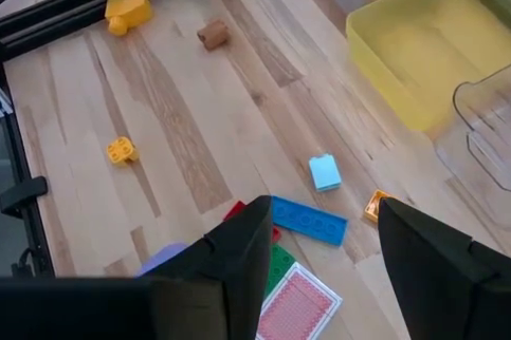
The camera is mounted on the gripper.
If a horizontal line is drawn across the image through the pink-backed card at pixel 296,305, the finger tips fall above it.
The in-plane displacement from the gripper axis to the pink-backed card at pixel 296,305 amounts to 9 mm left and 229 mm down.
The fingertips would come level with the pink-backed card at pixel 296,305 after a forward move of 190 mm.
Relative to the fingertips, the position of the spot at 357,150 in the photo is higher.
